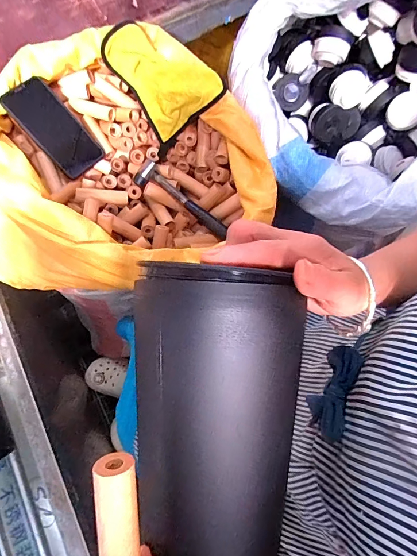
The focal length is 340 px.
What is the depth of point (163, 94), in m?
0.501
